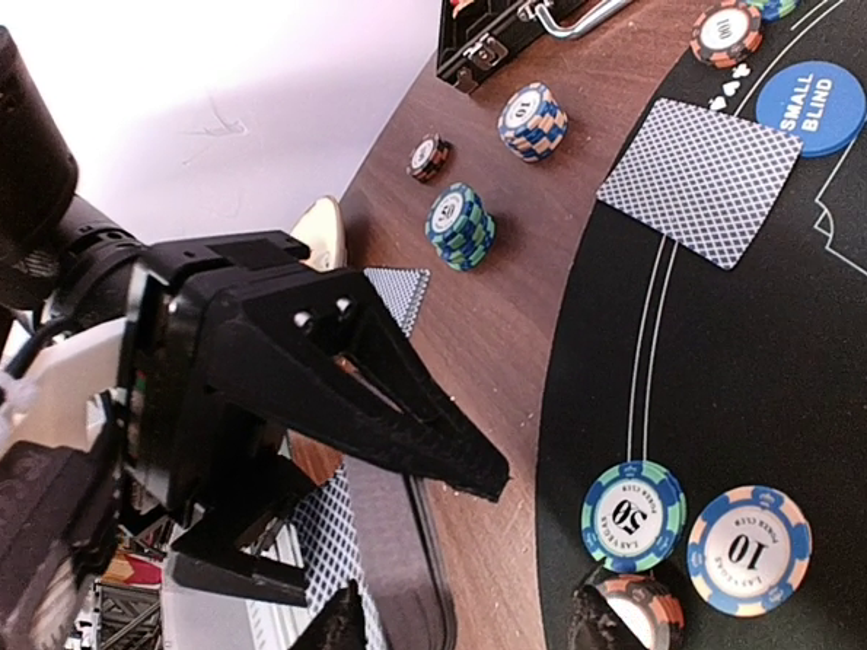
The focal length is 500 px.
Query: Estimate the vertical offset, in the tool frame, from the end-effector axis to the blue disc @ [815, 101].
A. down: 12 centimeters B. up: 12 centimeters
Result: B
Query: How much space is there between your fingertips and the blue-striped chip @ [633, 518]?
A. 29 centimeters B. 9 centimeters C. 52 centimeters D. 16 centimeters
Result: B
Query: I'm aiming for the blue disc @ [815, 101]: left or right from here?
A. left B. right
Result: B
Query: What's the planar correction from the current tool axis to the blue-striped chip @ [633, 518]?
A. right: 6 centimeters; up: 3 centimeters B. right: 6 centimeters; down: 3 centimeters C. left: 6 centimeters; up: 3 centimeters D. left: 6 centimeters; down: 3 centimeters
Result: B
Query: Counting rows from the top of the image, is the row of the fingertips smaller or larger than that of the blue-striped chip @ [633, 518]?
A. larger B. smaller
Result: A
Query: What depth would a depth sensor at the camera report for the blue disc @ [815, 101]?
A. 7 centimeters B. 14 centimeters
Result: B
